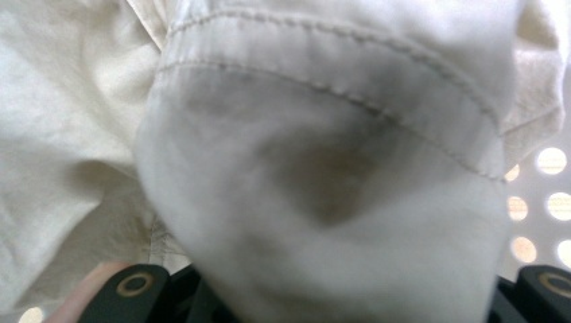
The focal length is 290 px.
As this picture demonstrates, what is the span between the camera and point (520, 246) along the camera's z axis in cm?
13.0

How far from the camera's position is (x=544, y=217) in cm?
13.6

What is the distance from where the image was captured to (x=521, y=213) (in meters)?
0.14

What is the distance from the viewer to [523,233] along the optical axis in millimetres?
132
